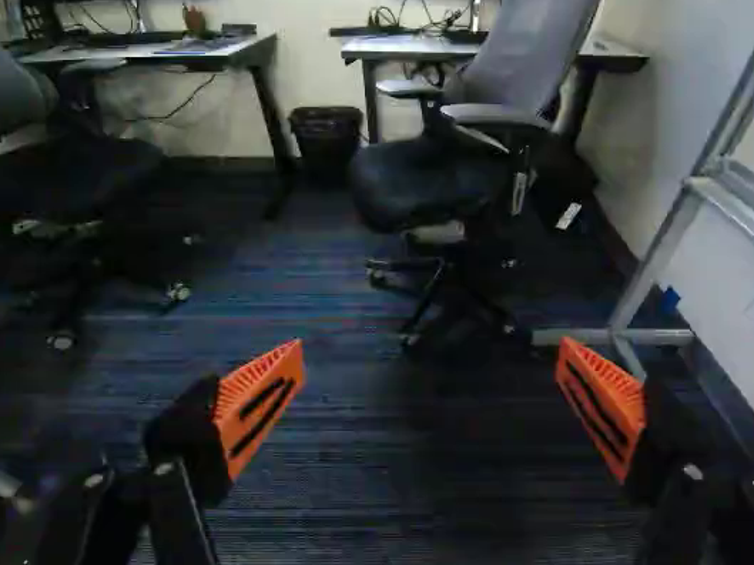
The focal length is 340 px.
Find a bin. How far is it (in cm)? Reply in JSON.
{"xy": [327, 140], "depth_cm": 185.5}
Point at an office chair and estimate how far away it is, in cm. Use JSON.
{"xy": [446, 170], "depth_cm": 100.8}
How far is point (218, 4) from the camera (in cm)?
164.7
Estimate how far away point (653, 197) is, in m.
1.352
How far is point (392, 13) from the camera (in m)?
1.666
